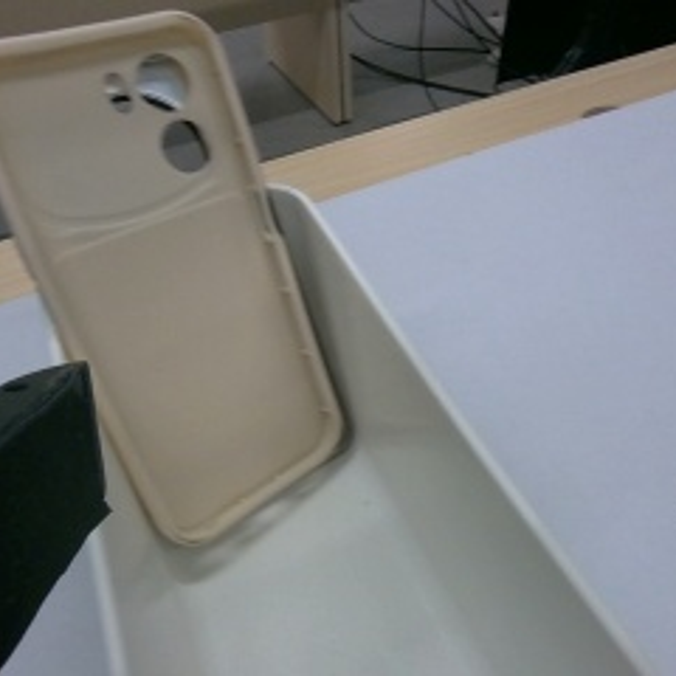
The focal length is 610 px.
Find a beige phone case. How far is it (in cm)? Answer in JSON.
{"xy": [136, 212], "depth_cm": 20.1}
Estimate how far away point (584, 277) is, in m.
0.331
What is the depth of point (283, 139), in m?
1.764
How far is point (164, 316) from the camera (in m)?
0.212
